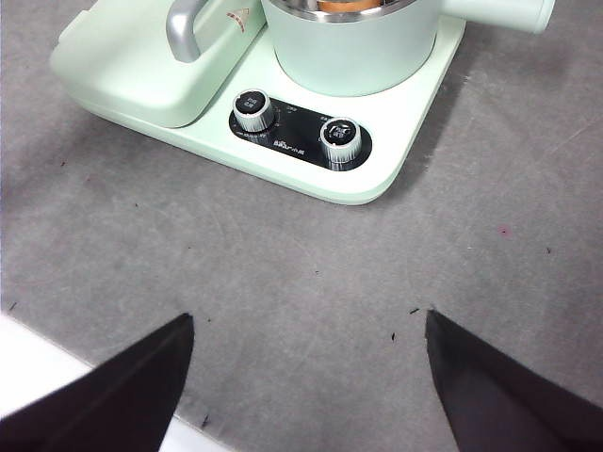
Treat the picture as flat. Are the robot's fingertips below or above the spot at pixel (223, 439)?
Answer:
In the picture, the robot's fingertips are above the spot at pixel (223, 439).
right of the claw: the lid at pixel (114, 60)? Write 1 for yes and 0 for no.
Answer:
0
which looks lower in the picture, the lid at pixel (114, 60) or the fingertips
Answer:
In the picture, the fingertips appear lower than the lid at pixel (114, 60).
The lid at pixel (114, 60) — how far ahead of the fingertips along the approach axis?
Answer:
About 31.6 centimetres, forward only.
